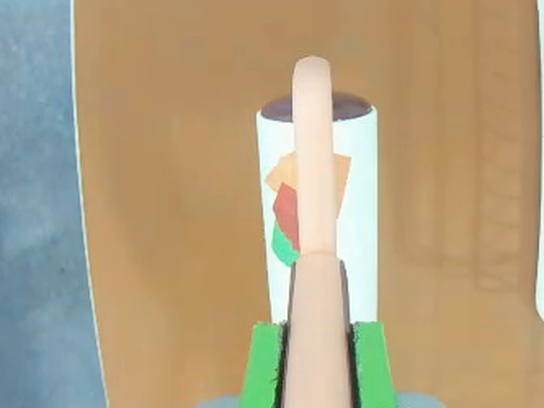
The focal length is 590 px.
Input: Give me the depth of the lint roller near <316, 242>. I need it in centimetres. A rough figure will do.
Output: approx. 17 cm
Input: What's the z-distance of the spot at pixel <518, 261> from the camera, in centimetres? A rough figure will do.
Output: approx. 47 cm
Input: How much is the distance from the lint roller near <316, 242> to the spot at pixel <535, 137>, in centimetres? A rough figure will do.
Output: approx. 36 cm
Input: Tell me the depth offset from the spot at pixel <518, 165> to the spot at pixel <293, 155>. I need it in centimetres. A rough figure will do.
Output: approx. -28 cm
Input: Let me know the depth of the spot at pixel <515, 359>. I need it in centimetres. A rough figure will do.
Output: approx. 49 cm
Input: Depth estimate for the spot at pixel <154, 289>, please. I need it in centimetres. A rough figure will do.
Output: approx. 48 cm
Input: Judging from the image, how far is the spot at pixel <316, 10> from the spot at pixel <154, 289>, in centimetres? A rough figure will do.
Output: approx. 26 cm
